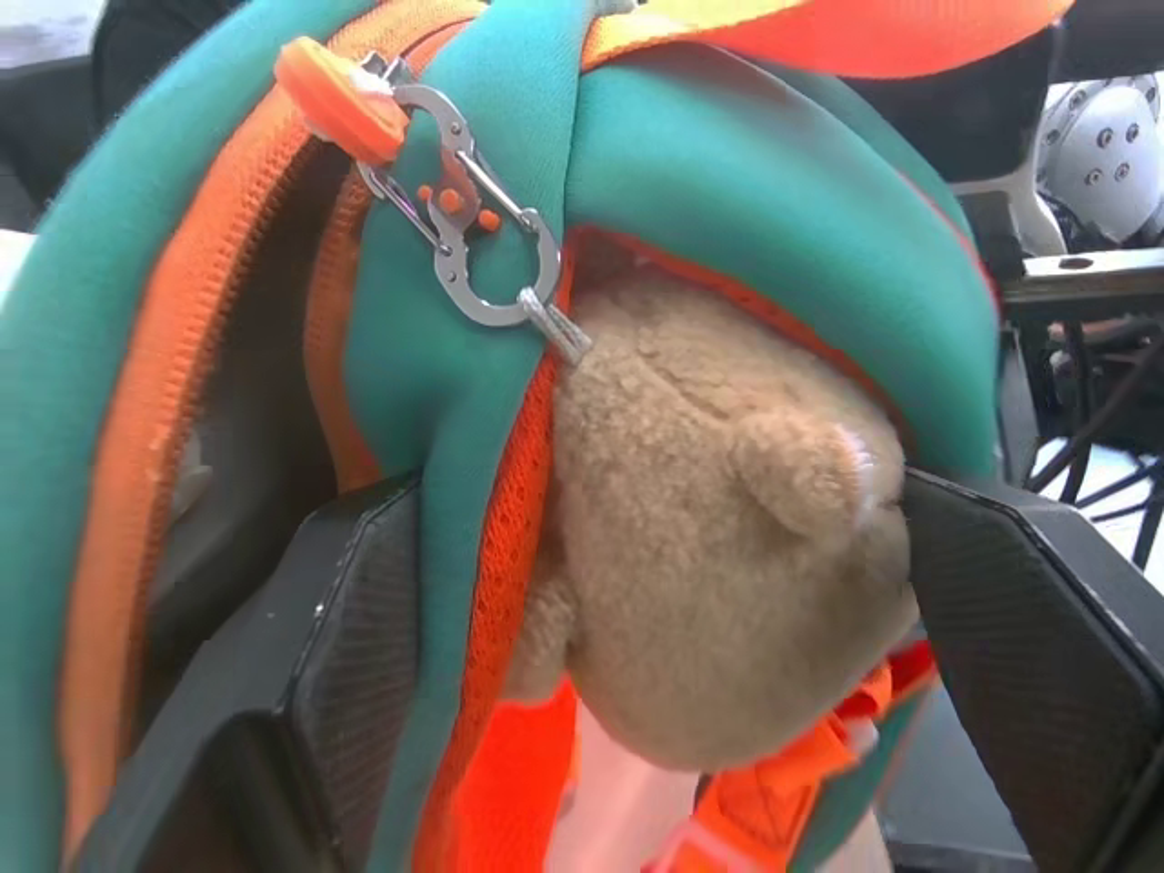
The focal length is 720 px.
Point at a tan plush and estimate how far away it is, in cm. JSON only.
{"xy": [721, 586], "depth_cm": 8.7}
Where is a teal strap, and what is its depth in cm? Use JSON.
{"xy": [70, 308], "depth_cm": 7.1}
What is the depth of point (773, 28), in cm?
8.8
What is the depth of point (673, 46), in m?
0.088
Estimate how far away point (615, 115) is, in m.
0.084
